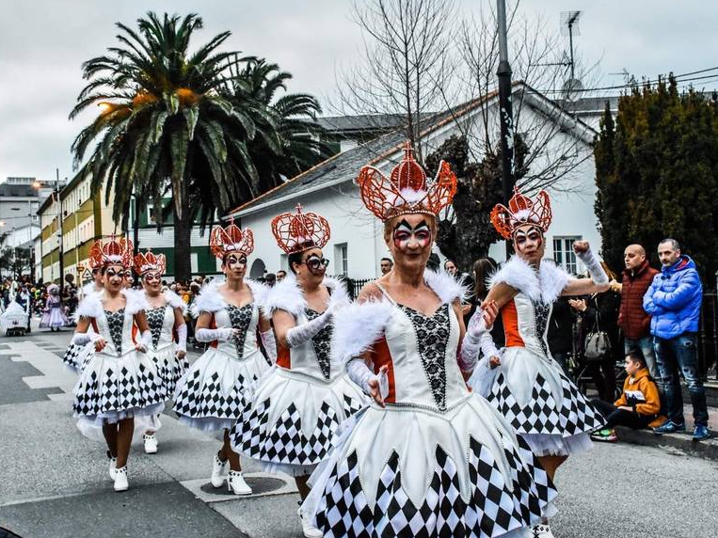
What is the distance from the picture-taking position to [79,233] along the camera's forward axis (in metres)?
72.8

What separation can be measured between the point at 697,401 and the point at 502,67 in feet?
18.2

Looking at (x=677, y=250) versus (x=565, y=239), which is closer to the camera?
(x=677, y=250)

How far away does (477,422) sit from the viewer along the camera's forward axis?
4.02m

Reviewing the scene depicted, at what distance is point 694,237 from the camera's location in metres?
14.2

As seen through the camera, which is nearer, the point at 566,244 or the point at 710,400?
the point at 710,400

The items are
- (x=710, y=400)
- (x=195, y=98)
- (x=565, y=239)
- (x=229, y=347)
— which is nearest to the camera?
(x=229, y=347)

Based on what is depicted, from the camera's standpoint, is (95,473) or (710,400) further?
(710,400)

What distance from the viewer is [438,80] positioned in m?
17.4

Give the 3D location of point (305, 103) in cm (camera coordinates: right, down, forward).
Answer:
(-232, -713, 3639)

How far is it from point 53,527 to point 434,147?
50.0 ft

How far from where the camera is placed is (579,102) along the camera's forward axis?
1985cm

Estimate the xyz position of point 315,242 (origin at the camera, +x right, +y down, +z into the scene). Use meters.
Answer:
(-0.31, -0.19, 6.10)

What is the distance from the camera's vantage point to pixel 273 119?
100 ft

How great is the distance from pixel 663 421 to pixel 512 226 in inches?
173

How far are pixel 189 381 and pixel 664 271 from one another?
5.22m

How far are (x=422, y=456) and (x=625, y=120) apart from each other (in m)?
13.2

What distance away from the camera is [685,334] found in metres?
8.99

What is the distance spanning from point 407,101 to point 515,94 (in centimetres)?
337

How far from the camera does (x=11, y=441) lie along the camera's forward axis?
9829 mm

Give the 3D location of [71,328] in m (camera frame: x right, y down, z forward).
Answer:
(-12.63, 2.62, 36.98)

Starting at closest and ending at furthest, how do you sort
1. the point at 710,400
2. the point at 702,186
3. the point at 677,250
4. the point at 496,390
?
the point at 496,390 < the point at 677,250 < the point at 710,400 < the point at 702,186

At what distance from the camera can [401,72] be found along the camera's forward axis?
57.1 feet
